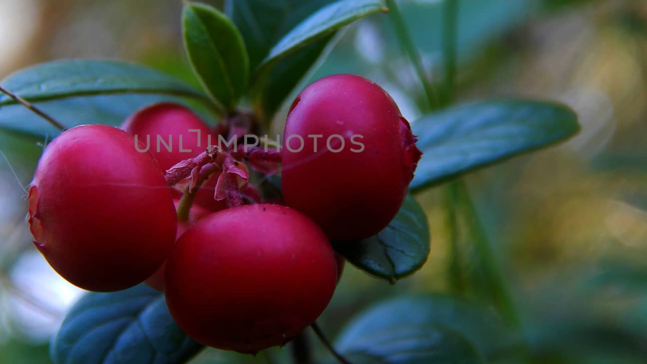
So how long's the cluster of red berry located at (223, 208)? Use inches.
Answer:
0.7 inches
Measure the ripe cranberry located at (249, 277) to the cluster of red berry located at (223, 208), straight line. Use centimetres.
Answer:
0.5 centimetres
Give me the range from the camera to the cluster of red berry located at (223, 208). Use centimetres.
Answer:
5.0 centimetres
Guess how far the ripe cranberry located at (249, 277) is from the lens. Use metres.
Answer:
0.045 metres
